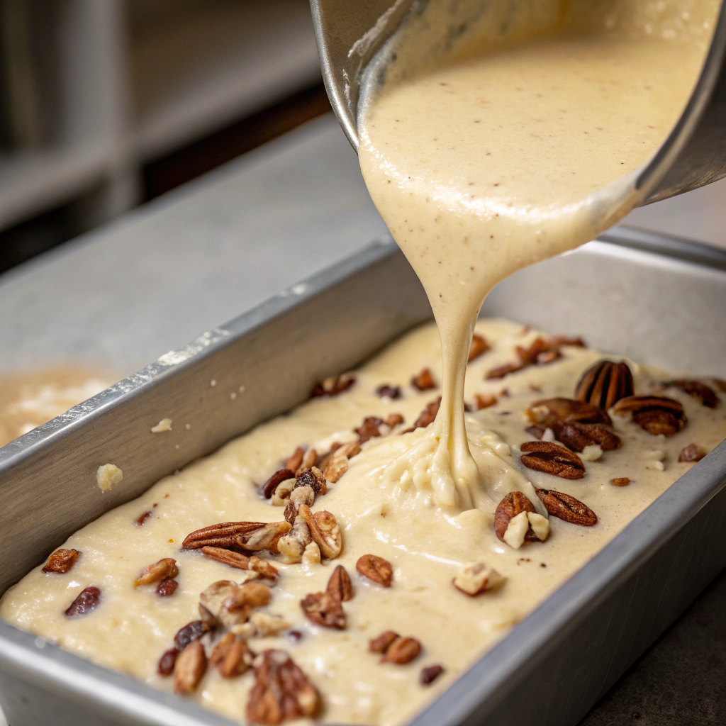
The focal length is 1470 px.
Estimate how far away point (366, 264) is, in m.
0.566
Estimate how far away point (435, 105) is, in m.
0.483
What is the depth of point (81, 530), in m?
0.477
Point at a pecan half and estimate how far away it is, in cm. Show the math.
Pixel: (654, 414)
Opposite edges: (616, 403), (687, 422)
Size in pixels = √((687 - 616)² + (422 - 403)²) = 73 px
Actual size ≈ 2.6 cm
Depth = focal length · actual size / size in pixels = 1470 · 2.6 / 73 = 52.4 cm
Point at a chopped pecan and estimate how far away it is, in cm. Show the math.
Pixel: (242, 561)
Opposite edges: (202, 549), (278, 573)
Size in pixels = √((278 - 202)² + (573 - 549)²) = 80 px
Actual size ≈ 2.5 cm
Depth = focal length · actual size / size in pixels = 1470 · 2.5 / 80 = 45.9 cm
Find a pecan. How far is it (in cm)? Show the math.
Pixel: (566, 412)
Opposite edges: (525, 411), (609, 417)
Size in pixels = √((609 - 525)² + (417 - 411)²) = 84 px
Actual size ≈ 3.0 cm
Depth = focal length · actual size / size in pixels = 1470 · 3.0 / 84 = 52.5 cm
